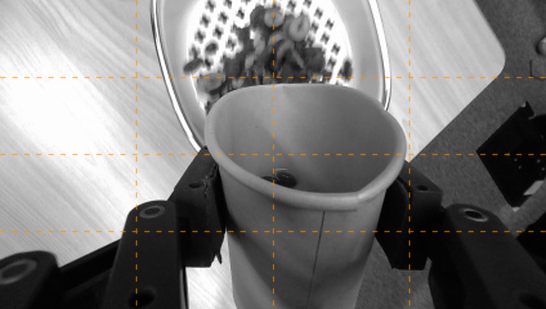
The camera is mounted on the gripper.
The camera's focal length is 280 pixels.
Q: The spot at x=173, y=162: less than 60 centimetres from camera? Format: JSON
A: {"answer": true}
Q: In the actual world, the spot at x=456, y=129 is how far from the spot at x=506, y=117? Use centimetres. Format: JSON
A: {"answer_cm": 25.7}
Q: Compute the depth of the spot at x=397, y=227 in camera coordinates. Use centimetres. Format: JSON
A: {"answer_cm": 7.9}
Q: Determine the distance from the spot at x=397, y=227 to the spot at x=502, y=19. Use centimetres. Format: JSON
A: {"answer_cm": 151.9}
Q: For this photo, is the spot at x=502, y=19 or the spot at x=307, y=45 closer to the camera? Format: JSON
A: {"answer": "spot at x=307, y=45"}
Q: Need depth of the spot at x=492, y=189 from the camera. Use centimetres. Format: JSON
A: {"answer_cm": 116.7}
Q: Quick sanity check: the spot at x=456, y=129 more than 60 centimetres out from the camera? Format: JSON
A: {"answer": true}
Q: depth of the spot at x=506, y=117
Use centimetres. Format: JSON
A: {"answer_cm": 116.9}
